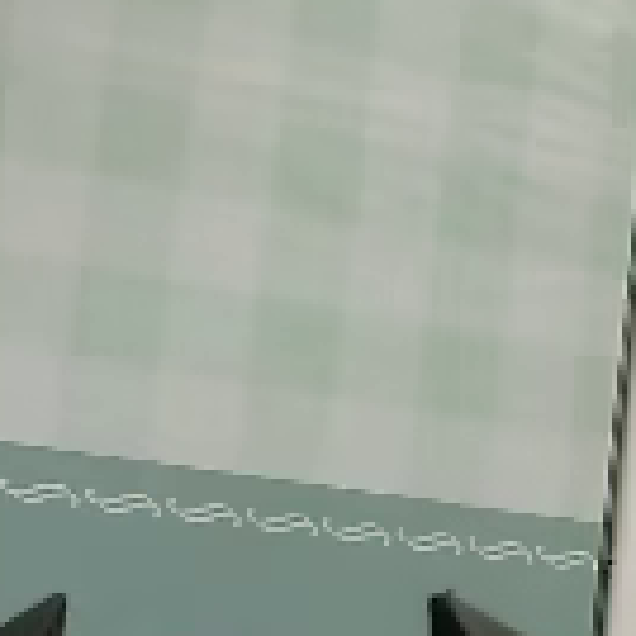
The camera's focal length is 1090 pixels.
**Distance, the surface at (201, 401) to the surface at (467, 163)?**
17.3 cm.

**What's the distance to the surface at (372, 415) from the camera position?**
50.0 cm.

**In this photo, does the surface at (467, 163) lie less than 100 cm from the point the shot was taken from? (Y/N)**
Y.

